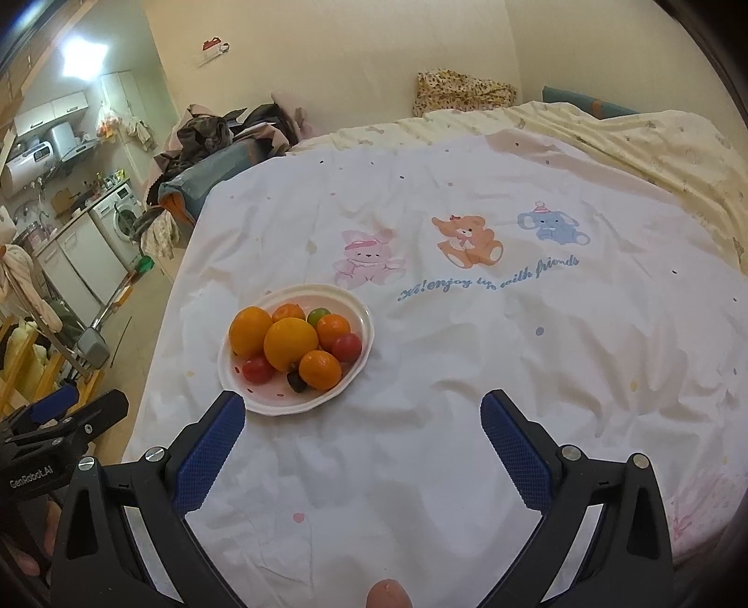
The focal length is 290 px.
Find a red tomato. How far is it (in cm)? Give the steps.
Location: (346, 347)
Endpoints: (336, 358), (358, 337)
Apparent size = sqrt((358 - 336)^2 + (358 - 337)^2) = 30 px
Actual size: about 3.2 cm
Distance = focal length * actual size / apparent size = 290 * 3.2 / 30 = 30.9 cm
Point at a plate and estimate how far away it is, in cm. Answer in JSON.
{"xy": [274, 397], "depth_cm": 30.4}
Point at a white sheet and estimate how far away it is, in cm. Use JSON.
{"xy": [396, 446], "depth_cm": 23.5}
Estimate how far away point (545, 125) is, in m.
0.697
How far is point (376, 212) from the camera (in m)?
0.529
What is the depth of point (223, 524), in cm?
19.2
